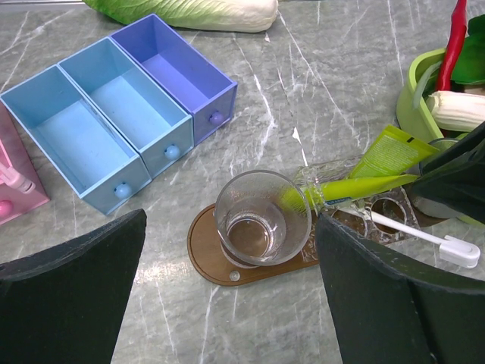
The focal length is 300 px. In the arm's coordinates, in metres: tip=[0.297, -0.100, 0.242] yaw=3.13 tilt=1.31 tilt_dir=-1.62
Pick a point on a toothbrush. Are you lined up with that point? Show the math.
Toothbrush: pixel (14, 180)
Going straight down, the gripper lands at: (214, 274)
Gap right in the picture ≈ -0.197 m
Gap up in the picture ≈ 0.072 m
Picture right, in the arm's axes = (cos(yaw), sin(yaw)) = (cos(3.13), sin(3.13)) = (-1.000, 0.012)
Picture up, in the arm's axes = (-sin(yaw), cos(yaw)) = (-0.012, -1.000)
Move = gap right * picture right + gap up * picture up = -0.197 * (-1.000, 0.012) + 0.072 * (-0.012, -1.000) = (0.196, -0.074) m
New position = tip + move = (0.297, -0.100) + (0.196, -0.074) = (0.493, -0.174) m
Length of the move = sqrt(0.196^2 + (-0.074)^2) = 0.210 m
Lined up (within 0.02 m)? 0.210 >= 0.02, so no
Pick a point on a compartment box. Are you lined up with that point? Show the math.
Compartment box: pixel (180, 70)
Going straight down, the gripper lands at: (214, 274)
Gap right in the picture ≈ -0.066 m
Gap up in the picture ≈ 0.301 m
Picture right, in the arm's axes = (cos(yaw), sin(yaw)) = (cos(3.13), sin(3.13)) = (-1.000, 0.012)
Picture up, in the arm's axes = (-sin(yaw), cos(yaw)) = (-0.012, -1.000)
Move = gap right * picture right + gap up * picture up = -0.066 * (-1.000, 0.012) + 0.301 * (-0.012, -1.000) = (0.062, -0.302) m
New position = tip + move = (0.297, -0.100) + (0.062, -0.302) = (0.359, -0.402) m
Length of the move = sqrt(0.062^2 + (-0.302)^2) = 0.308 m
Lined up (within 0.02 m)? 0.308 >= 0.02, so no
